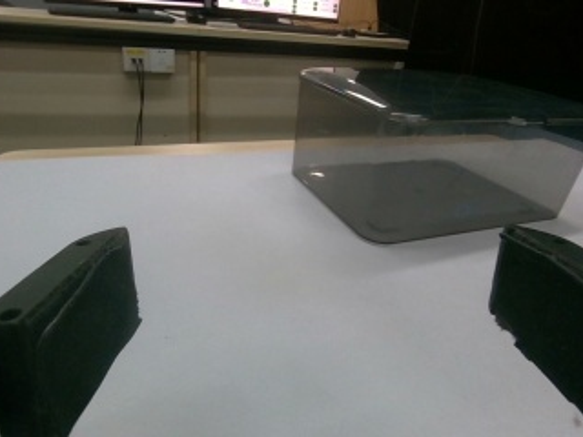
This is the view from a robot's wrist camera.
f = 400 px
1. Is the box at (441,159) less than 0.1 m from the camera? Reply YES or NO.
NO
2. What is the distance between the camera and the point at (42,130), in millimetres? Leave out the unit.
1300
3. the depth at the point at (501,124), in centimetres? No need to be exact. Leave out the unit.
29
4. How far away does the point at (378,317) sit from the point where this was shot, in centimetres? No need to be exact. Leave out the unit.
24
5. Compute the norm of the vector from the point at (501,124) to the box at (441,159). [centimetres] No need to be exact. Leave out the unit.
5
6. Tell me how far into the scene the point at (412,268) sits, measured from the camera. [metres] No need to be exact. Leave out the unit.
0.29
